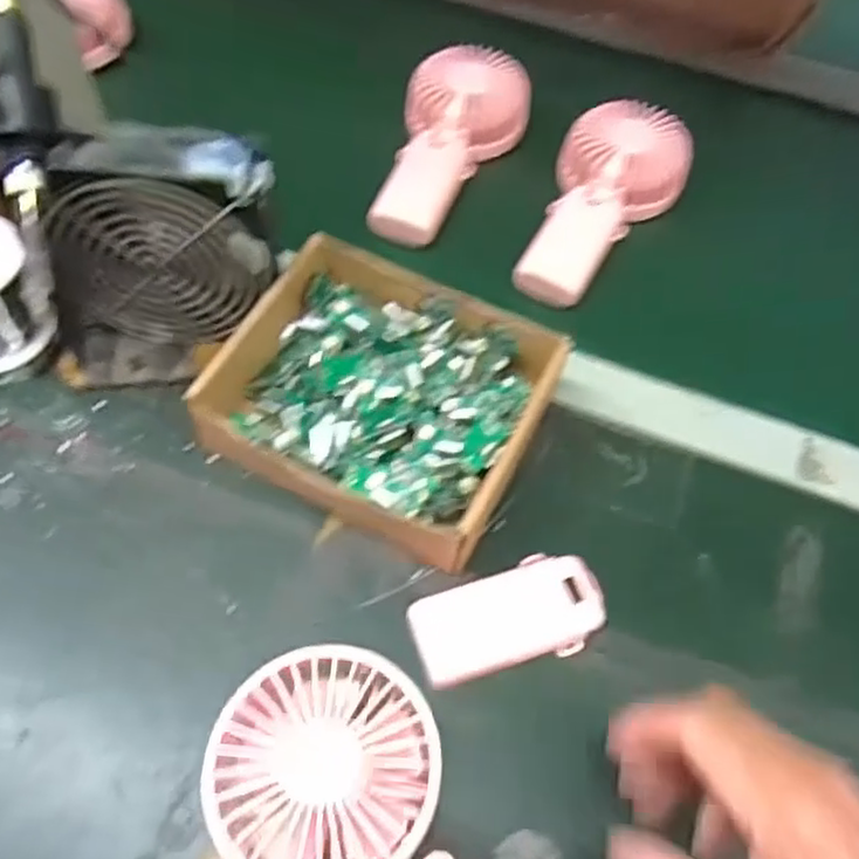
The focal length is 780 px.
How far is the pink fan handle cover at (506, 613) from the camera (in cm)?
40.2
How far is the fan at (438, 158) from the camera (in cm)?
56.2
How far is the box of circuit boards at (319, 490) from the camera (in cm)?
43.8
